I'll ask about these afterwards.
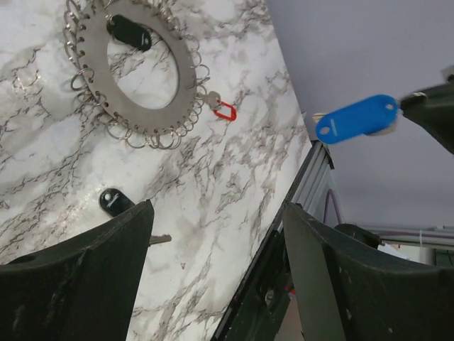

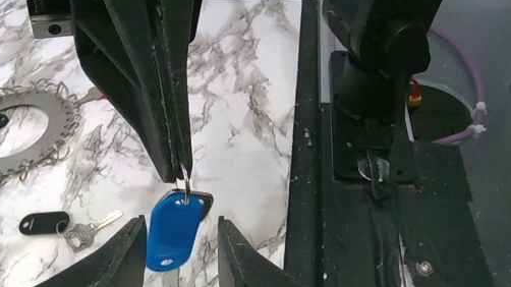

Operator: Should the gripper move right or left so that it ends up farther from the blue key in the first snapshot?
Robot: Left
